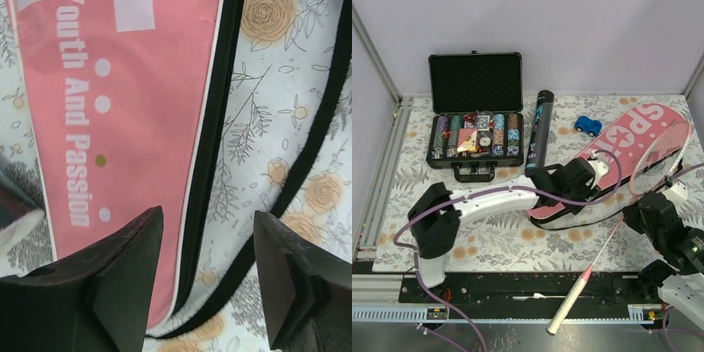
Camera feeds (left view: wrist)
Q: Is the strap @ (309, 162) right of the gripper or left of it?
A: Right.
Q: Suppose you drive the end effector forward by 20 centimeters. Would you still come up short of the strap @ (309, 162)?
A: Nope.
